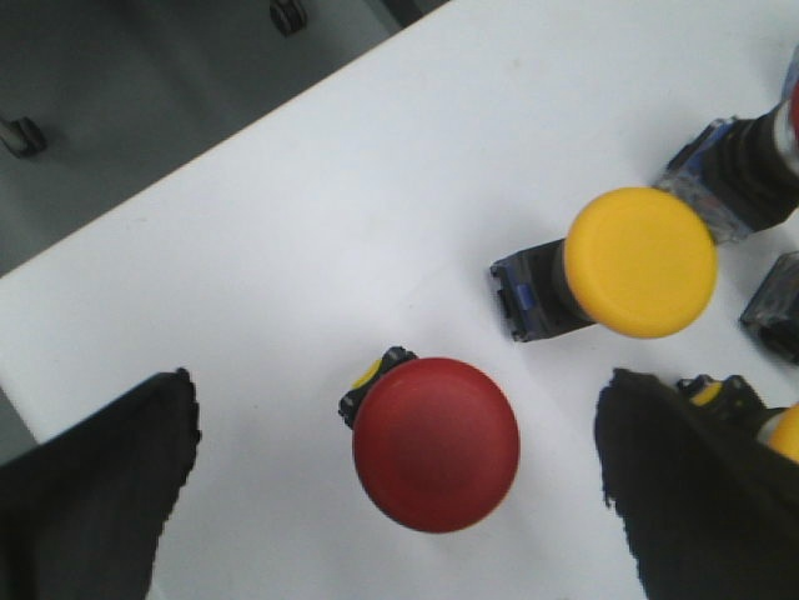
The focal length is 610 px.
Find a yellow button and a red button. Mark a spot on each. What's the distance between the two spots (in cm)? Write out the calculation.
Yellow button: pixel (639, 250), depth ≈ 15.0 cm
Red button: pixel (433, 431), depth ≈ 13.9 cm
Offset across the image ≈ 6.6 cm
Depth offset = 15.0 − 13.9 = 1.1 cm
Straight-line distance = √(offset across the image² + depth offset²) = √(6.6² + 1.1²) = 6.7 cm
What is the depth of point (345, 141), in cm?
22.5
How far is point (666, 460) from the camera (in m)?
0.088
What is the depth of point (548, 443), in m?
0.215
